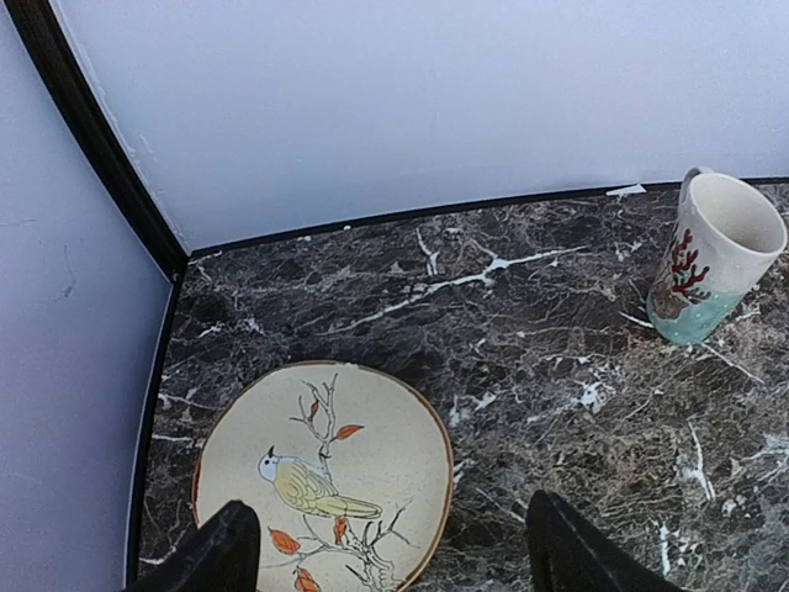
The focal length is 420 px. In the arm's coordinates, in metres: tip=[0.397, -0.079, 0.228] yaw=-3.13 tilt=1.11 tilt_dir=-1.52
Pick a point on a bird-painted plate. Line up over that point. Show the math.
Bird-painted plate: pixel (335, 450)
Spot straight below the gripper: (423, 565)
Error right in the picture ≈ -0.064 m
Error up in the picture ≈ 0.092 m
Picture right, in the arm's axes = (cos(yaw), sin(yaw)) = (cos(-3.13), sin(-3.13)) = (-1.000, -0.012)
Picture up, in the arm's axes = (-sin(yaw), cos(yaw)) = (0.012, -1.000)
Move = error right · picture right + error up · picture up = -0.064 · (-1.000, -0.012) + 0.092 · (0.012, -1.000) = (0.065, -0.091) m
Target = tip + move = (0.397, -0.079) + (0.065, -0.091) = (0.462, -0.170) m
Length of the move = √(0.065² + (-0.091)²) = 0.112 m
Already lined up (within 0.02 m)? 0.112 ≥ 0.02, so no
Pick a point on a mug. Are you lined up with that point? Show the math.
Mug: pixel (705, 252)
Spot straight below the gripper: (423, 565)
Error right in the picture ≈ 0.218 m
Error up in the picture ≈ 0.156 m
Picture right, in the arm's axes = (cos(yaw), sin(yaw)) = (cos(-3.13), sin(-3.13)) = (-1.000, -0.012)
Picture up, in the arm's axes = (-sin(yaw), cos(yaw)) = (0.012, -1.000)
Move = error right · picture right + error up · picture up = 0.218 · (-1.000, -0.012) + 0.156 · (0.012, -1.000) = (-0.216, -0.159) m
Target = tip + move = (0.397, -0.079) + (-0.216, -0.159) = (0.181, -0.238) m
Length of the move = √((-0.216)² + (-0.159)²) = 0.268 m
Lined up (within 0.02 m)? 0.268 ≥ 0.02, so no
